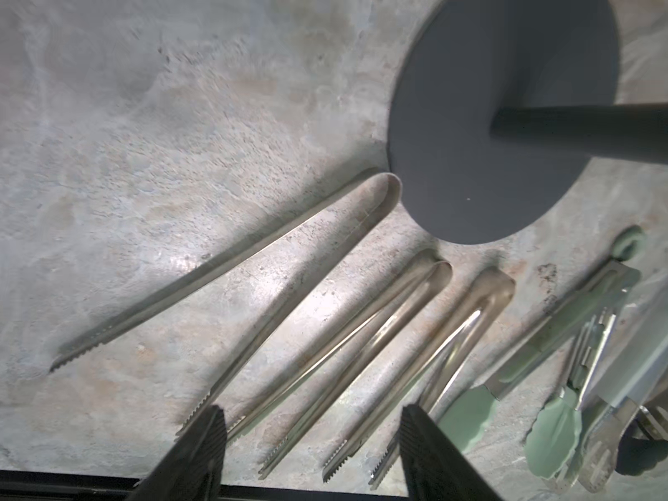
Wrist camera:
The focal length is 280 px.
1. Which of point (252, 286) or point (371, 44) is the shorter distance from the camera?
point (371, 44)
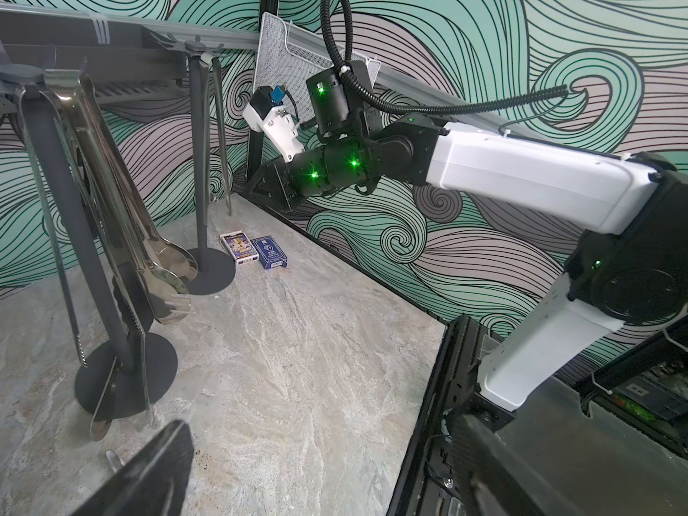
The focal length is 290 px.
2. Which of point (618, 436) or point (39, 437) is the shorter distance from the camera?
point (39, 437)
